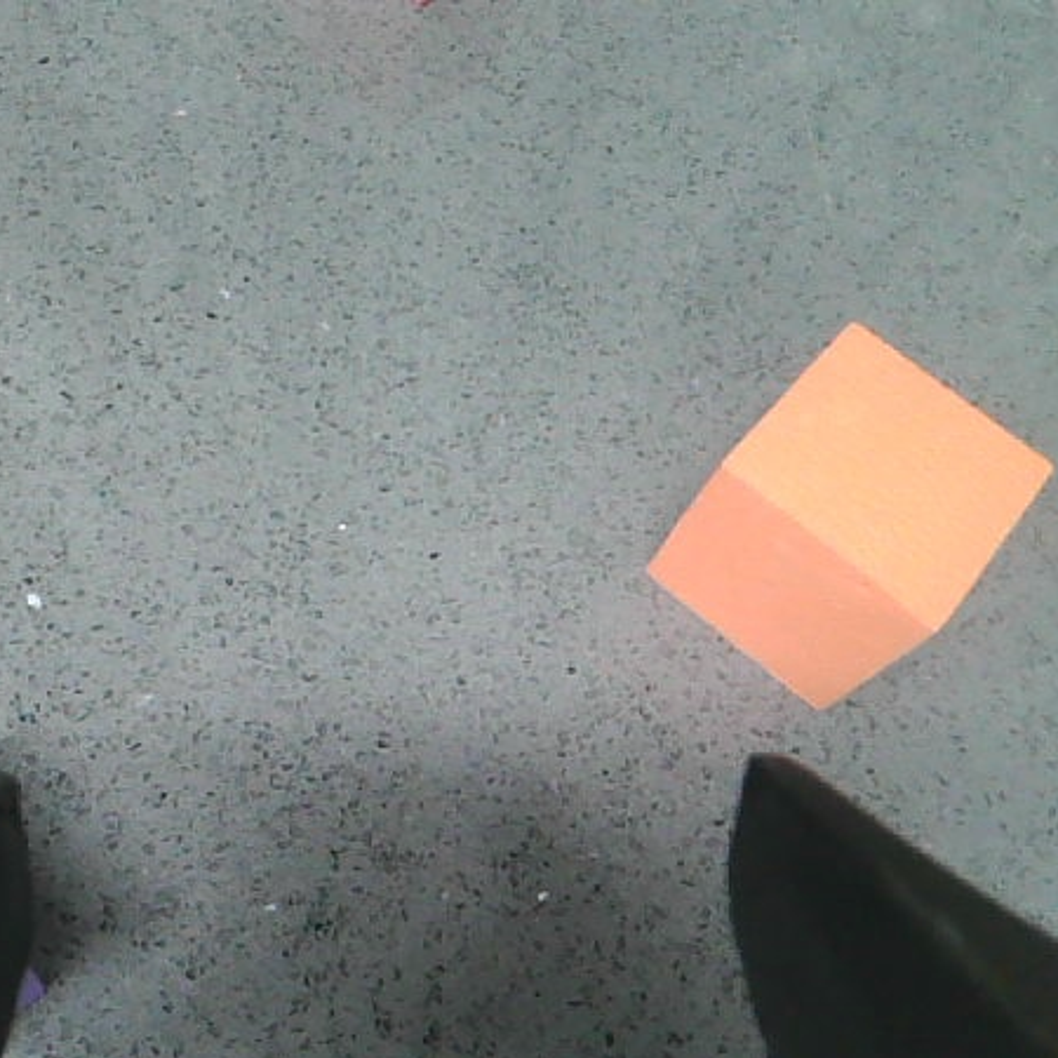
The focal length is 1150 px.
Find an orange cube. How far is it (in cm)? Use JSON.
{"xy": [852, 518], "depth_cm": 26.9}
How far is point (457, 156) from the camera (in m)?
0.385
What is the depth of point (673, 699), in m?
0.310
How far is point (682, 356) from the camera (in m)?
0.360
